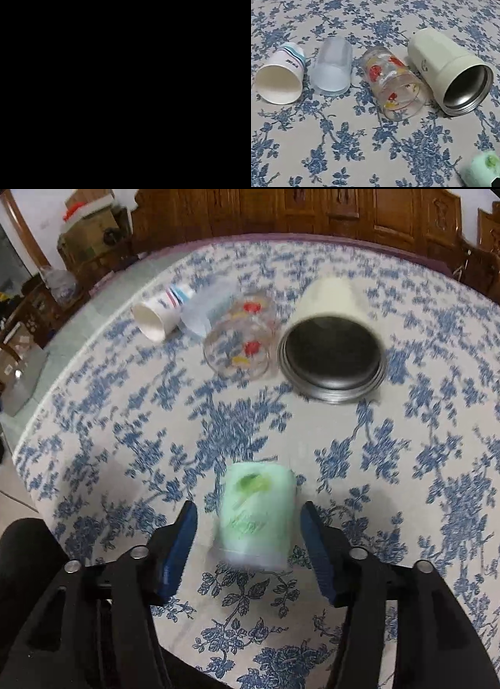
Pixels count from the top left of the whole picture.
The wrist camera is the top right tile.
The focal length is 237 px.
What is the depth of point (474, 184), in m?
0.24
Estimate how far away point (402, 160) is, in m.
0.29
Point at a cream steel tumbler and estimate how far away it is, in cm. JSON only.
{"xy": [451, 73], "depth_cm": 27.7}
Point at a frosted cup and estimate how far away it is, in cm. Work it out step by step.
Position in the image: (333, 68)
Edges: (311, 65), (351, 66)
Apparent span = sqrt((351 - 311)^2 + (66 - 65)^2) = 40 px
Physical span: about 6.0 cm
Distance = focal length * physical span / apparent span = 237 * 6.0 / 40 = 35.5 cm
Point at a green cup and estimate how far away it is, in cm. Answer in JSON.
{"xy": [485, 179], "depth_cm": 22.4}
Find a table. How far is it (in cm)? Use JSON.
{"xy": [322, 142], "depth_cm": 30.1}
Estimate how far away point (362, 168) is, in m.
0.28
